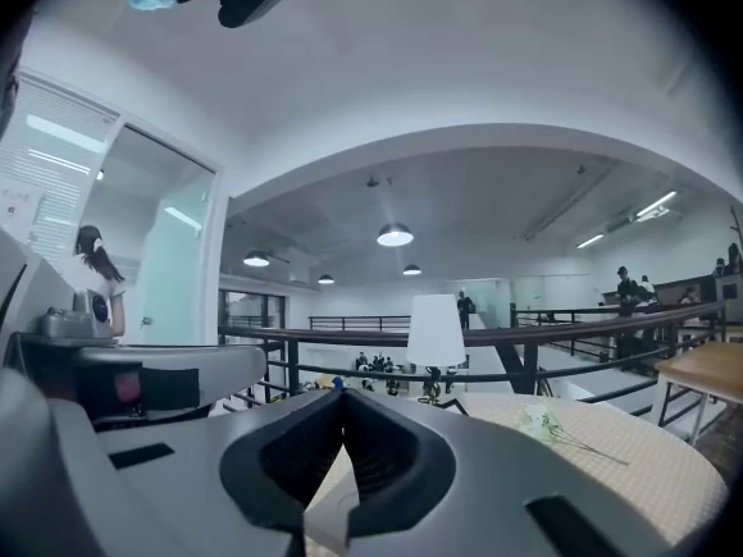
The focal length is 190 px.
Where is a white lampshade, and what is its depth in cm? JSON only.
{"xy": [436, 336], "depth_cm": 42.3}
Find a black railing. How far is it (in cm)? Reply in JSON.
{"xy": [475, 338], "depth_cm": 76.4}
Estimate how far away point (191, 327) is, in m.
1.199
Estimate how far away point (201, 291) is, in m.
1.229
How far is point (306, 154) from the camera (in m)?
1.186
